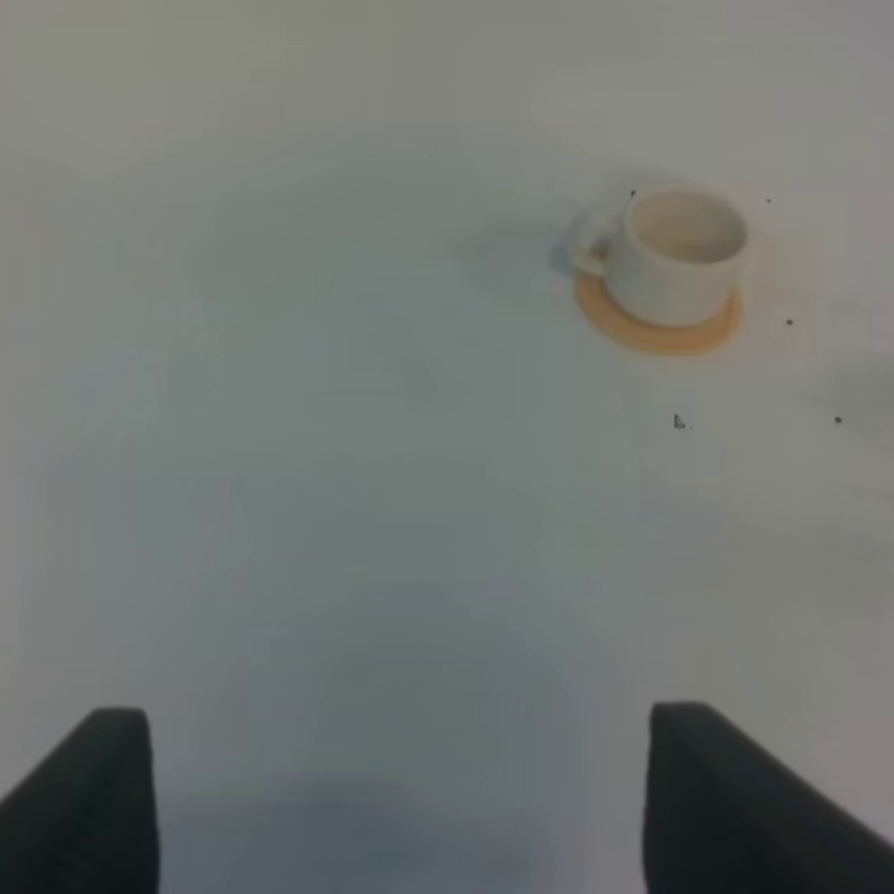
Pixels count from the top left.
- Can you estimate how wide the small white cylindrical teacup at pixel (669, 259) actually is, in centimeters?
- Approx. 6.1cm.
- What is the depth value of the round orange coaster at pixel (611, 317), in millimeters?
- Approx. 497mm.
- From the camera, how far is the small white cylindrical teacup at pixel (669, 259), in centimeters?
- Approx. 46.3cm.
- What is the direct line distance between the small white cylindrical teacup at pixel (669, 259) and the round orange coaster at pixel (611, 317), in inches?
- Approx. 1.7in.
